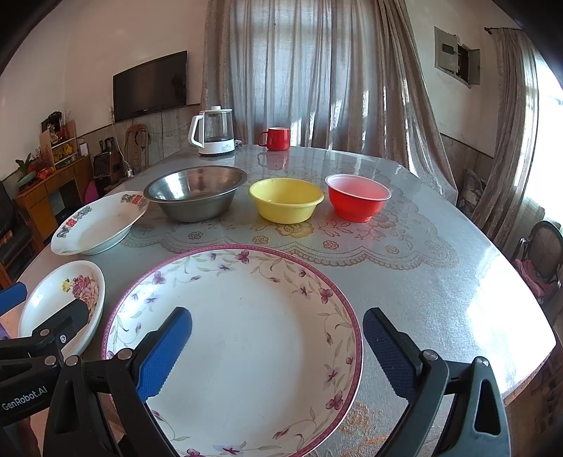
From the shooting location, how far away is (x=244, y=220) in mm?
324

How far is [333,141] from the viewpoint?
1685mm

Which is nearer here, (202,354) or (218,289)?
(202,354)

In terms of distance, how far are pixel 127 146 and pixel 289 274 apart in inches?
98.84

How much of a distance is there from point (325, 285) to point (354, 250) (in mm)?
109

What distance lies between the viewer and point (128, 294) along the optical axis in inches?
6.14

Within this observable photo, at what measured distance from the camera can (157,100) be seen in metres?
1.539

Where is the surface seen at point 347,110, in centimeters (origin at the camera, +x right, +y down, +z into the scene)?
(60.7, -115.6, 151.3)

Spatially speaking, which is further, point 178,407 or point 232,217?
point 232,217

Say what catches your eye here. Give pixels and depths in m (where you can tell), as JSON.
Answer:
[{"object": "yellow bowl", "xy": [285, 198]}, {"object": "chair", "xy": [542, 256]}, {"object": "red bowl", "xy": [357, 197], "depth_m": 0.291}, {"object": "glass-topped table", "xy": [440, 281]}]

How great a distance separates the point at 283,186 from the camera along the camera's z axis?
0.364m

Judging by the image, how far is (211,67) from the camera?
134.1 centimetres

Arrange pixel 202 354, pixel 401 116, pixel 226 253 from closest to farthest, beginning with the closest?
1. pixel 202 354
2. pixel 226 253
3. pixel 401 116

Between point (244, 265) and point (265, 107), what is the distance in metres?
1.803

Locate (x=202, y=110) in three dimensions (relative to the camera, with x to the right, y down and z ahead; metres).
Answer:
(-0.674, -1.230, 1.595)

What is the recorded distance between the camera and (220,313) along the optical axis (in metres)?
0.181

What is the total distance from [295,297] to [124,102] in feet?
8.603

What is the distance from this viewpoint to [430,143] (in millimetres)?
1387
